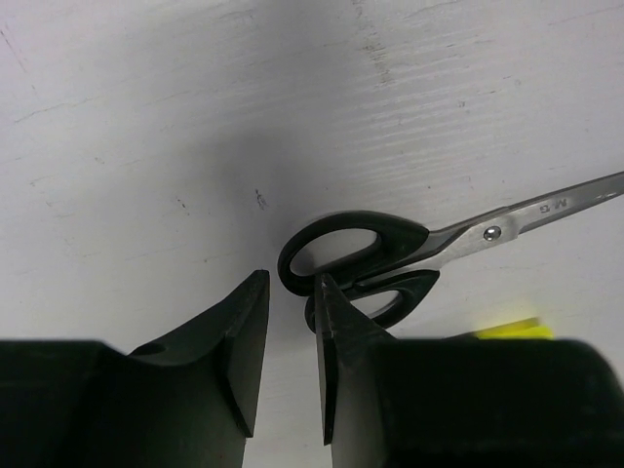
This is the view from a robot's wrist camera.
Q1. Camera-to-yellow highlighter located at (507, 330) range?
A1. 19.0 cm.

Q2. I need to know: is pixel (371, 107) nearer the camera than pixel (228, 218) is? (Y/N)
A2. Y.

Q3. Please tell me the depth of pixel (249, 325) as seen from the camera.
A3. 10.7 cm.

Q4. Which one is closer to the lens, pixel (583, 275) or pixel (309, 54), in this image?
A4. Pixel (309, 54).

